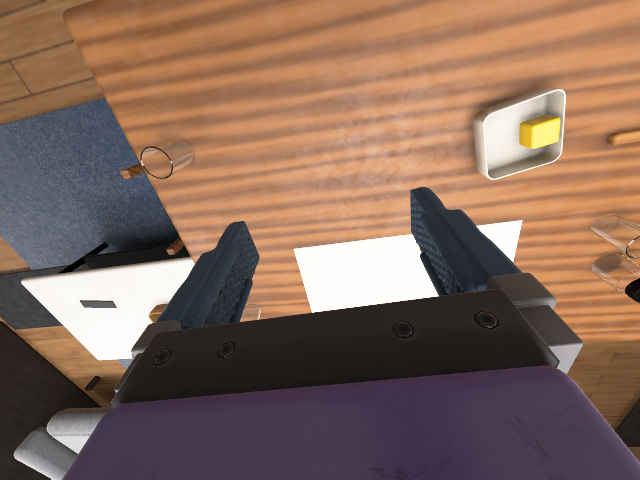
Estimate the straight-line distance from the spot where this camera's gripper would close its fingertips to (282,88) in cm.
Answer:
46.3

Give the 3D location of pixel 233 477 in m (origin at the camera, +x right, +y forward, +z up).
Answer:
(-0.014, 0.042, -0.039)

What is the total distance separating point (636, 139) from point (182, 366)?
0.791 m

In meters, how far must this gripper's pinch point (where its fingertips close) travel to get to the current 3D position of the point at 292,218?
0.507

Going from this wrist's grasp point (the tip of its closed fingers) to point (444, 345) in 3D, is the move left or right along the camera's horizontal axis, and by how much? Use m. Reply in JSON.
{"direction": "right", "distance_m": 0.021}

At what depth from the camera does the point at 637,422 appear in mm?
2139

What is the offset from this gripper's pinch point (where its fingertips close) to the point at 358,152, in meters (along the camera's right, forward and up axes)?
(0.078, 0.404, 0.181)

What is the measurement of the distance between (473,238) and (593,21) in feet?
2.051

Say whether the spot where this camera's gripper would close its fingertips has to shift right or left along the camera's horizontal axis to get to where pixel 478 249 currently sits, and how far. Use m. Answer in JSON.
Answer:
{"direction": "right", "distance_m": 0.049}

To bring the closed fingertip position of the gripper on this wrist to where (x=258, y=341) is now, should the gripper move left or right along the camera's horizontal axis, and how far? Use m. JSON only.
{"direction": "left", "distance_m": 0.020}

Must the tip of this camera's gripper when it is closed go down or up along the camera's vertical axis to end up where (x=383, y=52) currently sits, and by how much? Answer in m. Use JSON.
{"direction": "up", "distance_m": 0.330}

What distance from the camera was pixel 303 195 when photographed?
0.618m

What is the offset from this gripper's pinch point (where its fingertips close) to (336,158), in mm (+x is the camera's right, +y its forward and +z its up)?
(31, 415, 171)

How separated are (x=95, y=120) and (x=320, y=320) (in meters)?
1.733

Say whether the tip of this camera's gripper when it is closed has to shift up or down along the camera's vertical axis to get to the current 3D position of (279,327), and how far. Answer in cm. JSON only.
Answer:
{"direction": "down", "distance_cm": 3.1}

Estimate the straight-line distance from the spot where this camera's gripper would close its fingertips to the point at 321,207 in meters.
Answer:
0.483

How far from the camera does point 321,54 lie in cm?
47.3

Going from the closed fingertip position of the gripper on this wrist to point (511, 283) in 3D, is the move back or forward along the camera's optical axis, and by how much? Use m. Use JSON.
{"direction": "back", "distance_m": 0.081}

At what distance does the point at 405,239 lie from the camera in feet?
2.147

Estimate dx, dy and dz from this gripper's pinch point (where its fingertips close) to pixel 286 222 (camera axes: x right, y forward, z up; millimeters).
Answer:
(-91, 507, 37)
